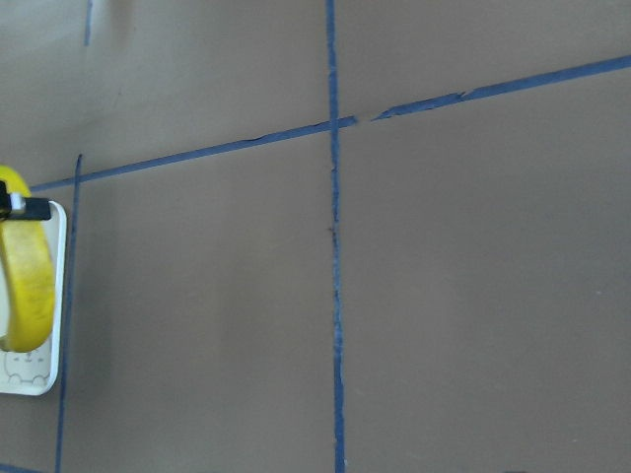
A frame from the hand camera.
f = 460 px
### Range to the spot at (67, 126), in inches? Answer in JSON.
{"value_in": 26.6}

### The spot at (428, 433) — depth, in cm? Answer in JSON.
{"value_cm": 39.2}

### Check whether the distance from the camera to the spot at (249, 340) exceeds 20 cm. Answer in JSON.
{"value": true}

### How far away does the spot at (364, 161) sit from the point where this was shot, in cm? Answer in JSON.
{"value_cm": 45.3}

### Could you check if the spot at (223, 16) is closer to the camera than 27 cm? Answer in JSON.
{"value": false}

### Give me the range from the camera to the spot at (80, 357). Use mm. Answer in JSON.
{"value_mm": 598}

